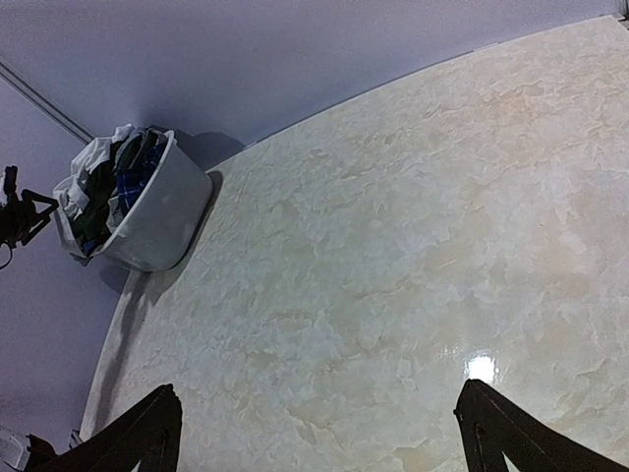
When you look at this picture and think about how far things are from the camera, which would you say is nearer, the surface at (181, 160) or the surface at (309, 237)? The surface at (309, 237).
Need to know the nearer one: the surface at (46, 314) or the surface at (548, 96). The surface at (548, 96).
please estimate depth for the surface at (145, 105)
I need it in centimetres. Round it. 66 cm.
